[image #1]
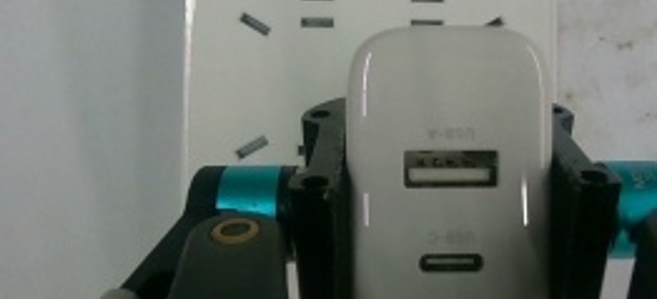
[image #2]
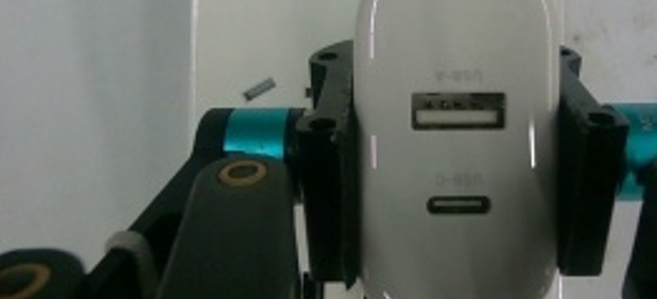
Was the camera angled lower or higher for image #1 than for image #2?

higher

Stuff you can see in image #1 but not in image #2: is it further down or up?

up

